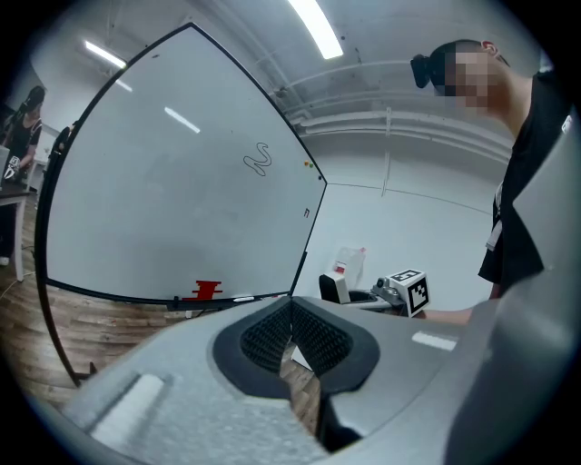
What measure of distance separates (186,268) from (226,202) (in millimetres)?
268

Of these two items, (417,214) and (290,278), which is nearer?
(290,278)

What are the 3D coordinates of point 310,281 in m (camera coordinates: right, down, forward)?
(0.231, 0.596, 1.565)

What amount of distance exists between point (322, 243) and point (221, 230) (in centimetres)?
133.1

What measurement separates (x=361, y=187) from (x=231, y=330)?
6.208 feet

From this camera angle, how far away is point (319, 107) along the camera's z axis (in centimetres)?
166.5

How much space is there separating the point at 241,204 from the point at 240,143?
23.1 cm

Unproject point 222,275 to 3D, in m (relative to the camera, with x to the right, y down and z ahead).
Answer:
(-0.273, 0.181, 0.507)

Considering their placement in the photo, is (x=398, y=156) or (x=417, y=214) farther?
(x=398, y=156)

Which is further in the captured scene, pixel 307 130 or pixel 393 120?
pixel 307 130

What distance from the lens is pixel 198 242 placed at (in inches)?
16.06

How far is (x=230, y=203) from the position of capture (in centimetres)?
47.5

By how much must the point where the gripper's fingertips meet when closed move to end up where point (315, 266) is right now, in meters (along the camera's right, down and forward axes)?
(0.288, 0.371, 1.478)

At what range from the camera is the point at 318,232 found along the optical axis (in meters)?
1.704

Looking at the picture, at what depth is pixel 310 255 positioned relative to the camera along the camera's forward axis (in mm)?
1662

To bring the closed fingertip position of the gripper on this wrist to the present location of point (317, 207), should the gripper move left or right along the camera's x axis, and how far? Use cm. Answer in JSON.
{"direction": "right", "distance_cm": 19.3}

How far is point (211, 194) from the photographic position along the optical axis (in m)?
0.414

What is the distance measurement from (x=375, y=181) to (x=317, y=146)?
4.012 feet

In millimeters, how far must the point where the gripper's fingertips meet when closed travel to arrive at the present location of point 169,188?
438

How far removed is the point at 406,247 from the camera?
1.172 m

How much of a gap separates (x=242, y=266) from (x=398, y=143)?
2.416 meters

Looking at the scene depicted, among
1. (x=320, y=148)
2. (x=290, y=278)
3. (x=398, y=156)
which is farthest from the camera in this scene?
(x=320, y=148)

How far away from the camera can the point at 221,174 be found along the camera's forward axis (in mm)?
420

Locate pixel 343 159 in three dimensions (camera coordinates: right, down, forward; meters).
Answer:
(0.788, -1.067, 1.830)

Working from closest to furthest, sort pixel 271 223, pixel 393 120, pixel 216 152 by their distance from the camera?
pixel 216 152, pixel 271 223, pixel 393 120

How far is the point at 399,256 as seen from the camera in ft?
3.874

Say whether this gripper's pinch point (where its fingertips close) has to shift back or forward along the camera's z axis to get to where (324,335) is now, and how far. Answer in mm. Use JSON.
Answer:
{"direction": "back", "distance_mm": 40}
